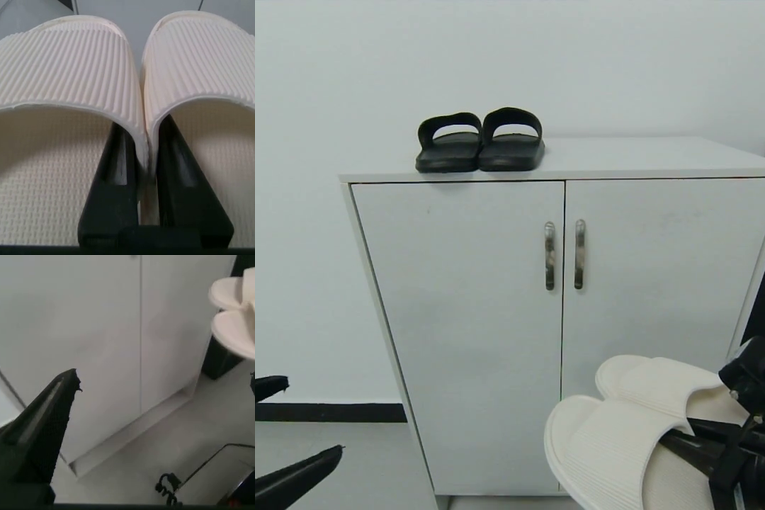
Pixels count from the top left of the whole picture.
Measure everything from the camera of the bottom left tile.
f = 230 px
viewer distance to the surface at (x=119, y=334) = 371 mm
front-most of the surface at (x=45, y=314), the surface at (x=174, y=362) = the surface at (x=45, y=314)
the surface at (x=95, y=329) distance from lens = 333 mm
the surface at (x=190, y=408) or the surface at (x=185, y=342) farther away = the surface at (x=190, y=408)
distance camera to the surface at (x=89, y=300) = 297 mm
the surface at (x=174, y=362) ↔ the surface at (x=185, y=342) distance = 57 mm
